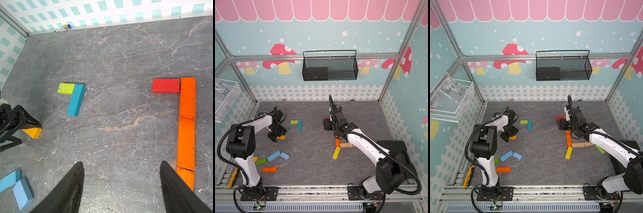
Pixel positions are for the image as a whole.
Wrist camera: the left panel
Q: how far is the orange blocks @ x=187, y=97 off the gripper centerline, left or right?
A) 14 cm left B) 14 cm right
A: B
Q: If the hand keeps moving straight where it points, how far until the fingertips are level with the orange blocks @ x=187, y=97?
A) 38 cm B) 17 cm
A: B
